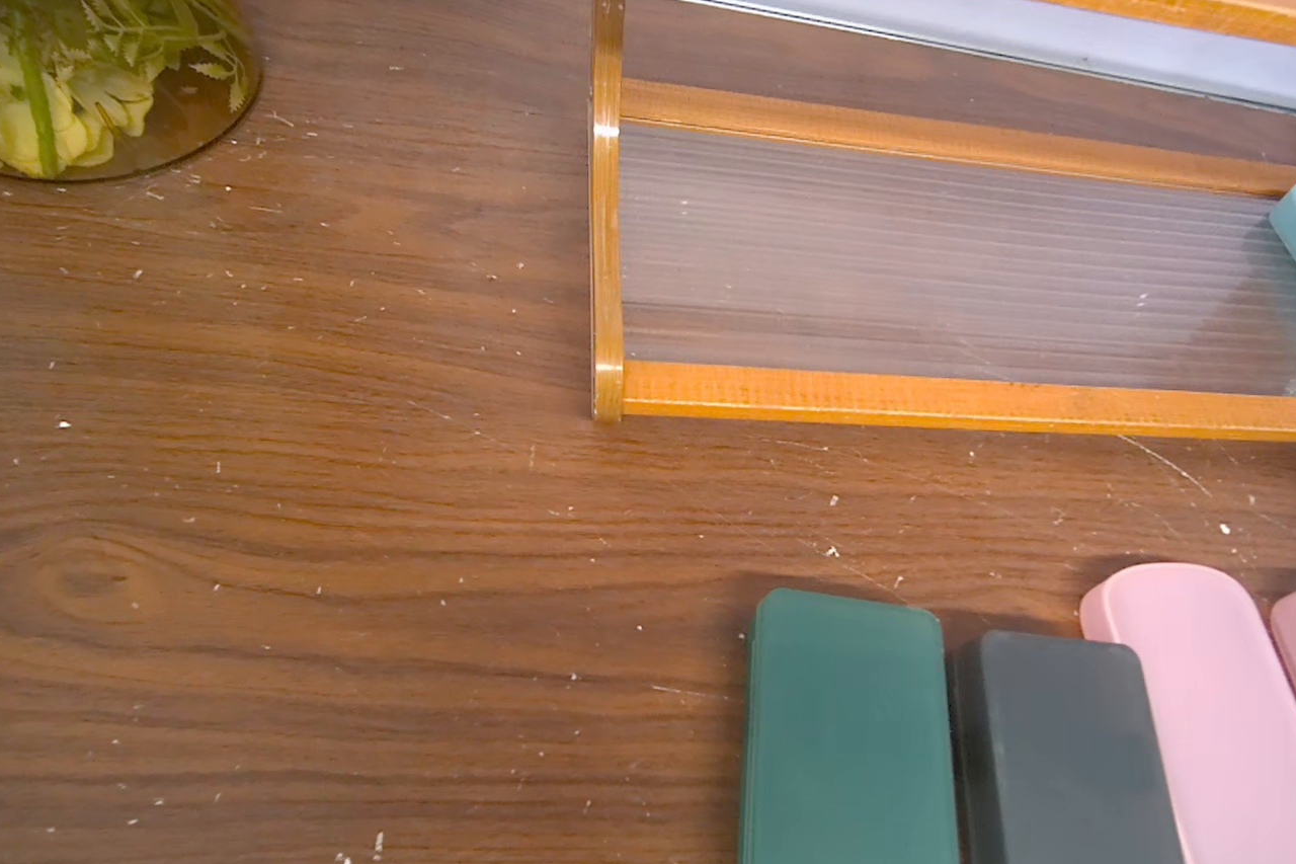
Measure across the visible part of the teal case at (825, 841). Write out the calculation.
Physical span ≈ 7.2 cm
Opposite edges: (740, 841), (958, 841)
Span in the image = 958 - 740 = 218 px
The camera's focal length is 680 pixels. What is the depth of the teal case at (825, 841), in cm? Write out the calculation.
Depth = focal length * physical span / span in the image = 680 * 7.2 / 218 = 22.5 cm
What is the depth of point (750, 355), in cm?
30.9
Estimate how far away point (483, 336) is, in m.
0.30
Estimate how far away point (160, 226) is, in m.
0.30
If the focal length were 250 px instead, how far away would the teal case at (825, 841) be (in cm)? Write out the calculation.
Depth = focal length * physical span / span in the image = 250 * 7.2 / 218 = 8.3 cm
